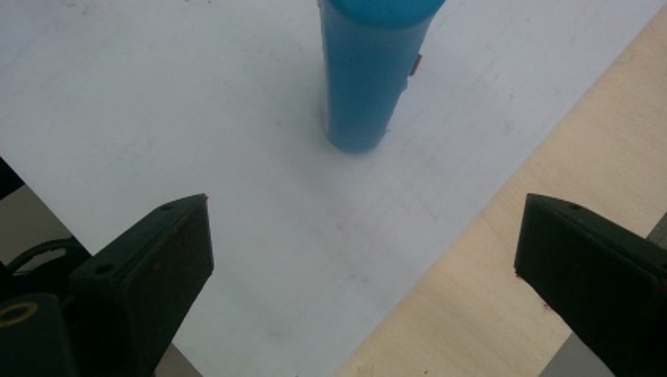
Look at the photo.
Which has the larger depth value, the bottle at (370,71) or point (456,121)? point (456,121)
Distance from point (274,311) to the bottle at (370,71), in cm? 20.9
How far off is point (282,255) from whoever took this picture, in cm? 29.2
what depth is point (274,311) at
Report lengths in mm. 286
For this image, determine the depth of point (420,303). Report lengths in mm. 286
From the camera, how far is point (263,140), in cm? 30.4
